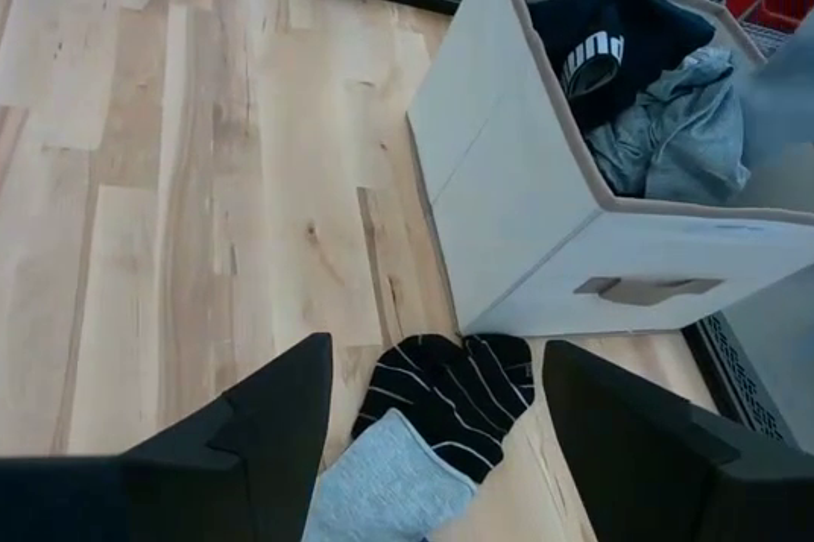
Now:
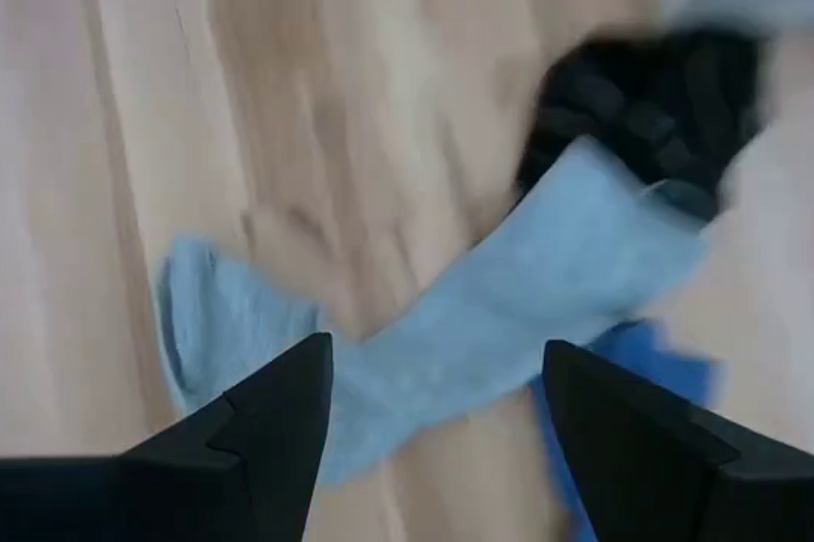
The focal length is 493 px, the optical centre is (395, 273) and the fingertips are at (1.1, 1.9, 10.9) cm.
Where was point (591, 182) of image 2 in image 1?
[394, 440]
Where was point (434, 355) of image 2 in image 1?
out of view
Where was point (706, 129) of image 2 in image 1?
[477, 409]
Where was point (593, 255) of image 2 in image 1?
[395, 493]
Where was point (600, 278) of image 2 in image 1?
[400, 510]
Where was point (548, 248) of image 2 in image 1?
[364, 484]
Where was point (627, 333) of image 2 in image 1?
out of view
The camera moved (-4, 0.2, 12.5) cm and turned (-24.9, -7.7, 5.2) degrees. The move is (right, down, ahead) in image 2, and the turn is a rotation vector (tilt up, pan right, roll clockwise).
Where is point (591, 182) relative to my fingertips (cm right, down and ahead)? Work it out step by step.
Same point in image 1: (394, 440)
Lens distortion: small
With the camera's turn undone = (394, 440) rotated by (24.9, 7.7, -5.2) degrees = (465, 216)
Shift in x = 465 − 591 = -126 px
Pixels from centre = 465 − 395 = 70 px
Depth = (focal length × move right − pixels from centre × move ahead) ÷ shift = (493 × (-4) − 70 × 12.5) ÷ (-126) = (-1972 − 875) ÷ (-126) = -2847 ÷ (-126) = 22.6 cm
Right of the camera = (x − centre x) × depth ÷ focal length = (591 − 395) × 22.6 ÷ 493 = 9.0 cm
Down from the camera = (y − centre y) × depth ÷ focal length = (182 − 273) × 22.6 ÷ 493 = -4.2 cm
Offset = (right, down, depth) − fingertips = (9.0, -4.2, 22.6) − (1.1, 1.9, 10.9) = (7.9, -6.1, 11.7) cm
Is that point where the fingertips would close? no
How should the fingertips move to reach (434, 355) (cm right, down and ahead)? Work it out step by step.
Same point in image 1: out of view, so can't triangulate
Depth by eye ≈ 22.6 cm
Right of the camera = (x − centre x) × depth ÷ focal length = (434 − 395) × 22.6 ÷ 493 = 1.8 cm
Down from the camera = (y − centre y) × depth ÷ focal length = (355 − 273) × 22.6 ÷ 493 = 3.8 cm
Offset = (right, down, depth) − fingertips = (1.8, 3.8, 22.6) − (1.1, 1.9, 10.9) = (0.7, 1.9, 11.7) cm
Is that point where the fingertips would close? no
